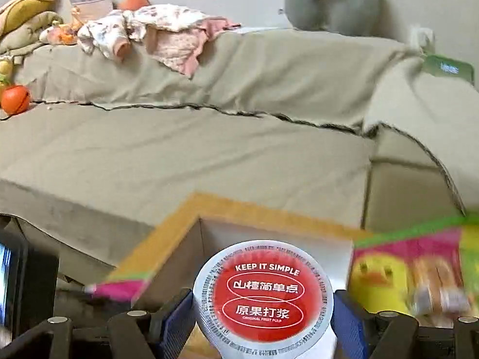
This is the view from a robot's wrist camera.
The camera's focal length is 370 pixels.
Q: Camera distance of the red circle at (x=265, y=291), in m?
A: About 0.126 meters
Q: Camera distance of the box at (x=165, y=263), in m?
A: About 0.389 meters
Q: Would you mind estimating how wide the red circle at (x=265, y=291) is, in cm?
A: About 3.8 centimeters
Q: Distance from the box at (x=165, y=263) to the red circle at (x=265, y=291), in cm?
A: About 28.6 centimeters
